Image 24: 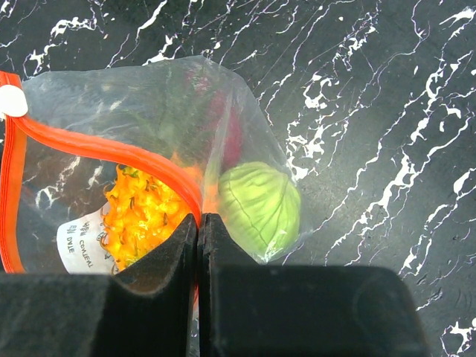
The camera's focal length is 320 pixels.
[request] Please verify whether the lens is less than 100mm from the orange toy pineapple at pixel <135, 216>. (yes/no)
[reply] no
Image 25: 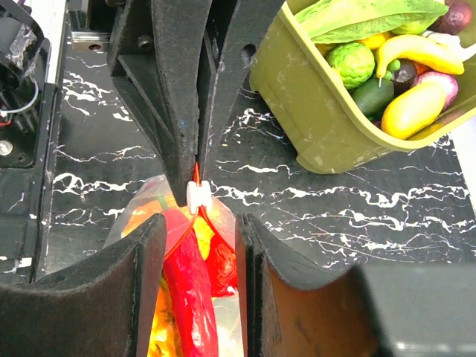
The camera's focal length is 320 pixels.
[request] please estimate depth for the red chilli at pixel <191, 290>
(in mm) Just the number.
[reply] 208
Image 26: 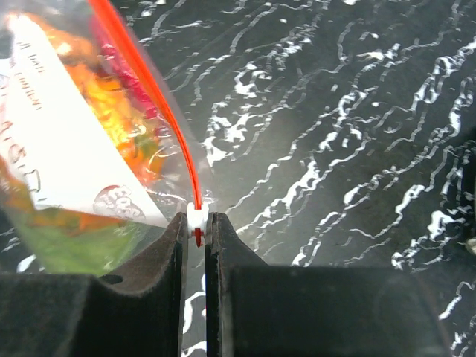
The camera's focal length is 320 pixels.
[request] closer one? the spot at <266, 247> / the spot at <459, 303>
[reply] spot at <266, 247>
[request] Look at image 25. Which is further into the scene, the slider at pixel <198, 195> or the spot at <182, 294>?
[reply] spot at <182, 294>
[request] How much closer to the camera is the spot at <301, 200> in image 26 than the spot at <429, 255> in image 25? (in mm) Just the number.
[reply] 162
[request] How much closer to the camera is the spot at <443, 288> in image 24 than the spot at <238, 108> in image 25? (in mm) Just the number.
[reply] 155
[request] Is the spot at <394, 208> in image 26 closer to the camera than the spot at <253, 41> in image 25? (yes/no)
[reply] no
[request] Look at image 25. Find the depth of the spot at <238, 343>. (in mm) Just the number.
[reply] 402
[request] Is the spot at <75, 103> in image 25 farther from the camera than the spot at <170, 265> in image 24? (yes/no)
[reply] yes
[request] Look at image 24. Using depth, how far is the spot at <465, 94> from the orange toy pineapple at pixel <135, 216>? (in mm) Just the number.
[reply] 371
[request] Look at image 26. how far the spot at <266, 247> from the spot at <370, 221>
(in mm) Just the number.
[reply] 138
